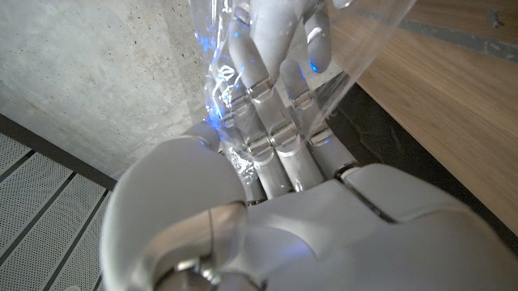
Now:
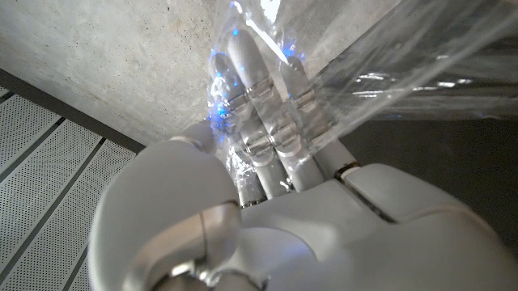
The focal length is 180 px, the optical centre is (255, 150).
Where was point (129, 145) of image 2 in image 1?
[67, 160]
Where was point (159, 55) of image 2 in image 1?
[119, 79]
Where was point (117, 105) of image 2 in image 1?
[60, 118]
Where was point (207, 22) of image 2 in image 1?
[173, 61]
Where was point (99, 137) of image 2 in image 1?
[28, 148]
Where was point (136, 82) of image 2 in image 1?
[88, 98]
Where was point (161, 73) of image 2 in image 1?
[118, 95]
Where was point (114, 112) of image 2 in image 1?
[54, 124]
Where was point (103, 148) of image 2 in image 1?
[30, 162]
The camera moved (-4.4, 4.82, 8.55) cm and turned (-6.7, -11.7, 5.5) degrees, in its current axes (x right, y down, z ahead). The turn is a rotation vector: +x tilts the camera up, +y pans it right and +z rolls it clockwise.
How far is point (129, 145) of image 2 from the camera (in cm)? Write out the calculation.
In image 1: (67, 160)
Lens distortion: small
Corrected for the turn = (67, 160) rotated by (6.7, 11.7, -5.5) degrees = (132, 152)
Disparity in y = 152 - 145 = 7 px, too small to triangulate
Depth ≈ 117.6 cm
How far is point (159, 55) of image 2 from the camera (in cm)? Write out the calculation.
In image 1: (119, 79)
Lens distortion: small, but non-square pixels can throw off triangulation
Depth ≈ 82.7 cm
